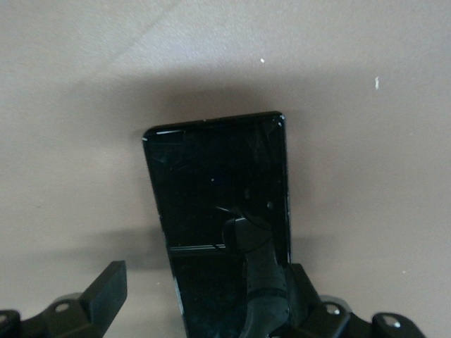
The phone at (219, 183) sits 5.8 cm from the gripper's fingertips.
